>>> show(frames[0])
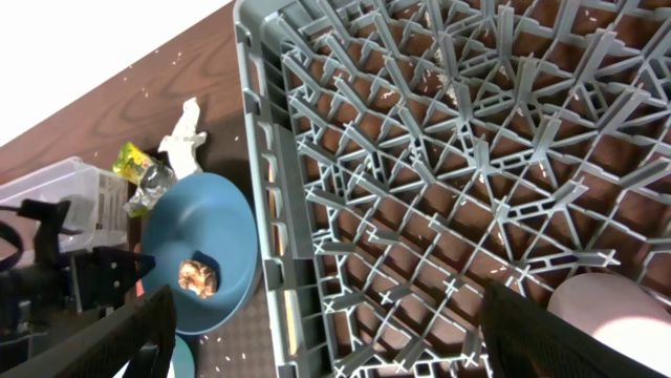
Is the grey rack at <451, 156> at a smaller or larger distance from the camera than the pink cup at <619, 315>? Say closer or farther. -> Farther
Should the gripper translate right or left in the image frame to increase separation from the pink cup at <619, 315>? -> Left
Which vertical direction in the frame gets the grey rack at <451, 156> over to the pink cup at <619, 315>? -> Down
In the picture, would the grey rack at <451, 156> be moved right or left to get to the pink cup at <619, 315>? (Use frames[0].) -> Right
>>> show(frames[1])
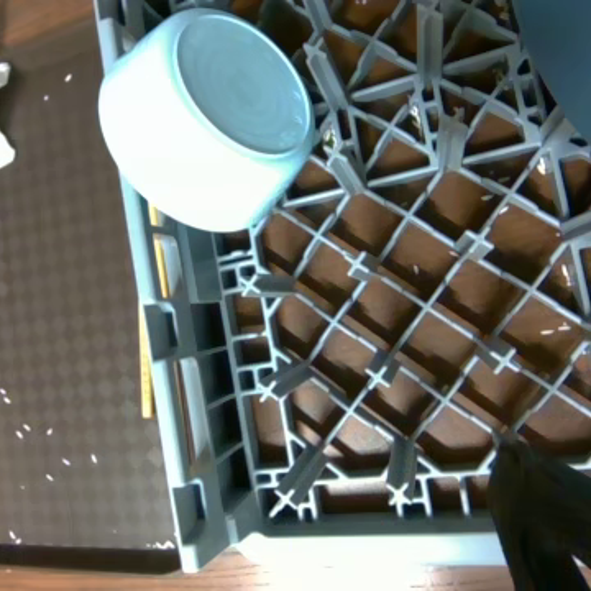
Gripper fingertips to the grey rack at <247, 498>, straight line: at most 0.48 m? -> Yes
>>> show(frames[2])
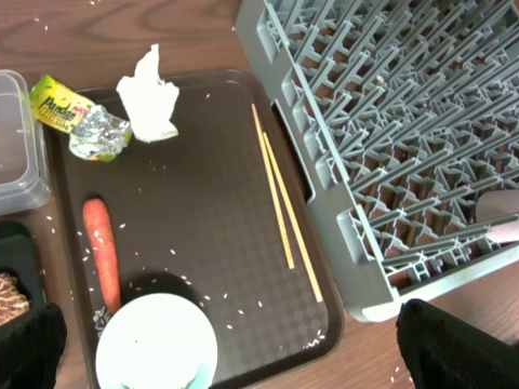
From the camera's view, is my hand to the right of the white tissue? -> Yes
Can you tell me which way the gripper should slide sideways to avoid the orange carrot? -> Right
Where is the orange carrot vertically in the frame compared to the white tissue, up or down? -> Down
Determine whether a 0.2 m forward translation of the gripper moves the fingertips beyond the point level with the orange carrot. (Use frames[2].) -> No
